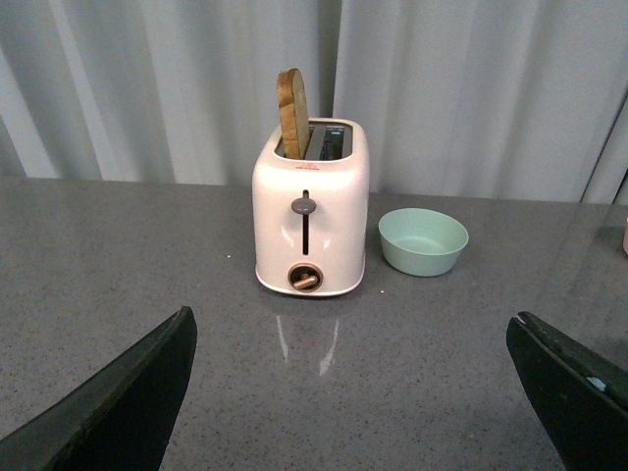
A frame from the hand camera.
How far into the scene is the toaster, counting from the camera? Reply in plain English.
The depth of the toaster is 37.8 centimetres.
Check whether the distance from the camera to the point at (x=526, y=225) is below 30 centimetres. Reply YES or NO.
NO
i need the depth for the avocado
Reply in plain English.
There isn't an avocado in this view.
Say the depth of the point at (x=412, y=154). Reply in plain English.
The point at (x=412, y=154) appears at a camera distance of 69.6 centimetres.
